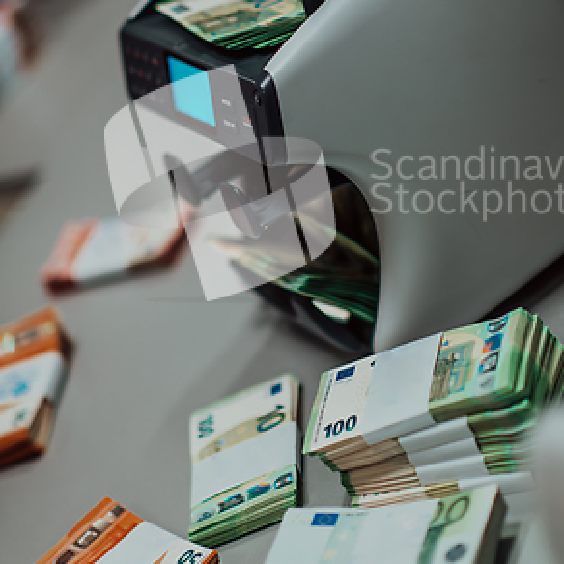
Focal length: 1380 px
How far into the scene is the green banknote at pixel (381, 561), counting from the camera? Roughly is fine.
The green banknote at pixel (381, 561) sits about 773 mm away.
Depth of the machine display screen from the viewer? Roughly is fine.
Looks like 916 mm.
